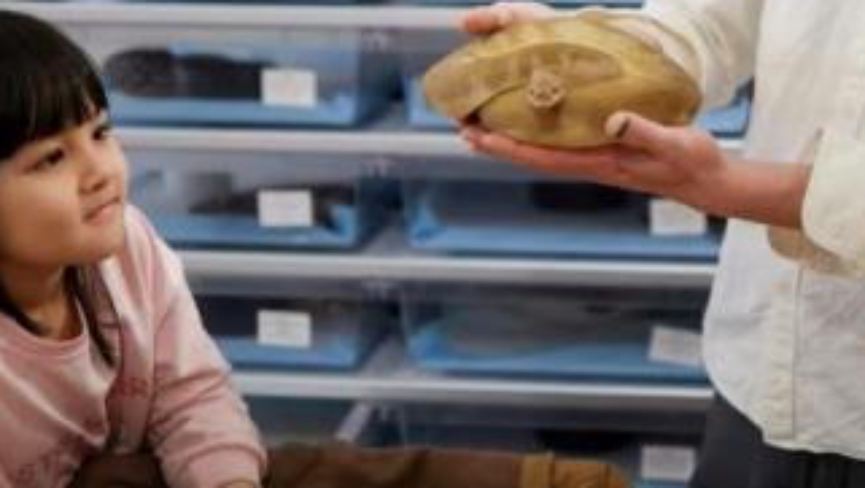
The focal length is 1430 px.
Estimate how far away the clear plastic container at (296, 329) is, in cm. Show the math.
Edge pixels: (199, 313), (395, 320)
Physical span ≈ 28.8 cm
Apparent span = √((395 - 199)² + (320 - 313)²) = 196 px
Distance = focal length · physical span / apparent span = 1430 · 28.8 / 196 = 210.1 cm
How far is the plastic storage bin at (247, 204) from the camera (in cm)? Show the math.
Edge pixels: (133, 196), (395, 196)
Physical span ≈ 38.7 cm
Apparent span = 395 - 133 = 262 px
Distance = focal length · physical span / apparent span = 1430 · 38.7 / 262 = 211.2 cm
